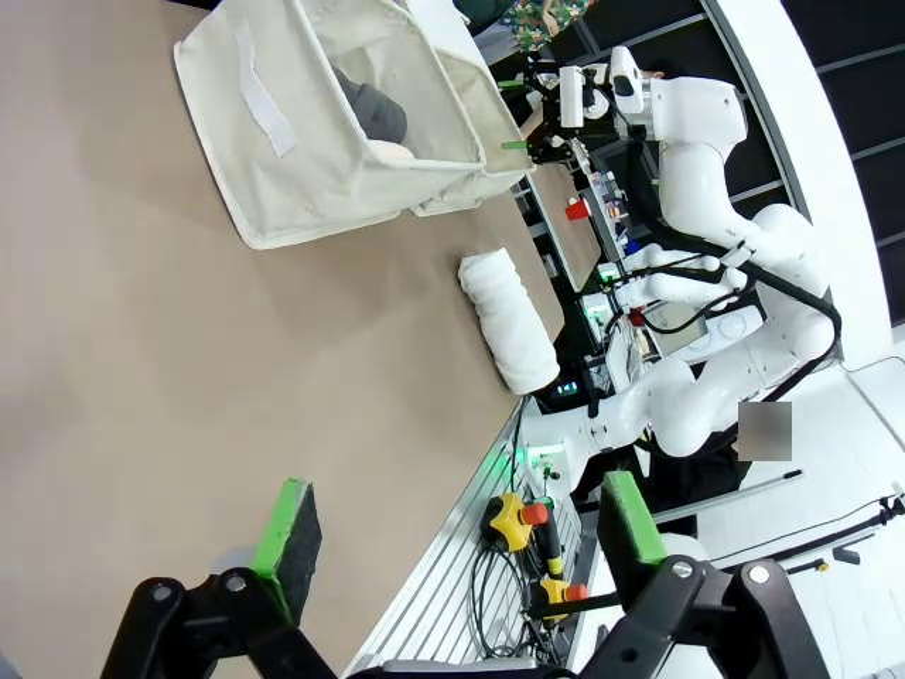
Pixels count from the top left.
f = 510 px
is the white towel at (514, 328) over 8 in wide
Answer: nope
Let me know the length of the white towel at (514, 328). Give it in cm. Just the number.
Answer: 20.7
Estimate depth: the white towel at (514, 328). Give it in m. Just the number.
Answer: 0.713
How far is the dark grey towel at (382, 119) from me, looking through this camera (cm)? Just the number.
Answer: 52.3
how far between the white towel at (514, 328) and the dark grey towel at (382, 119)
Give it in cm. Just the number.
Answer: 33.6
